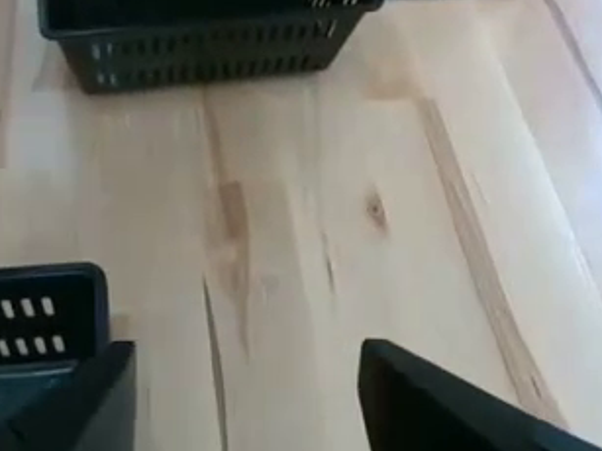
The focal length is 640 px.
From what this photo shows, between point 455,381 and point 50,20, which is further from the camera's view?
point 50,20

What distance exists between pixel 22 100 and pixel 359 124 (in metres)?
0.166

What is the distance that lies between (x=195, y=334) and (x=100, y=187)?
84 millimetres

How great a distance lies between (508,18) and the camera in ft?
1.270

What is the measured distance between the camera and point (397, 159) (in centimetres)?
31.9

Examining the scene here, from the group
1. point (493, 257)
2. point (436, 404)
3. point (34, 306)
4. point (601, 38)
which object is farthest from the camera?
point (601, 38)

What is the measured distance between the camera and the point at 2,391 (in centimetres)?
21.8

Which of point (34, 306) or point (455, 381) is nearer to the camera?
point (455, 381)

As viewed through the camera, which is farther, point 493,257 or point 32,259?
point 493,257

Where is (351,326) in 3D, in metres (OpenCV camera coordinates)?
(0.020, 0.042, 0.267)

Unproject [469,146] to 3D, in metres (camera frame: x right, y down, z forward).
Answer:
(0.080, -0.038, 0.331)

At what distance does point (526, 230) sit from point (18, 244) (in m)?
0.225

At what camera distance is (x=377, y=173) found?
12.32 inches

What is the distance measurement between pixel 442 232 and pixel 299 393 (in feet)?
0.335

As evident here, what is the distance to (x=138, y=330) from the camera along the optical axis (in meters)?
0.249

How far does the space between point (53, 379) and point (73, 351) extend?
0.055 ft

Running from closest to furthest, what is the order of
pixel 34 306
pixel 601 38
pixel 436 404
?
pixel 436 404
pixel 34 306
pixel 601 38

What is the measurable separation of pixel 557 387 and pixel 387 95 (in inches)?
6.31

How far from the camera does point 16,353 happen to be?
214mm

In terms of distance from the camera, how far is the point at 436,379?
9.1 centimetres

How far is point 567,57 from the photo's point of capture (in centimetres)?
37.6

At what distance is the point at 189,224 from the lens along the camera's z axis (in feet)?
0.919

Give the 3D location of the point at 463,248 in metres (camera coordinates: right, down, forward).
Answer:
(0.070, 0.011, 0.297)
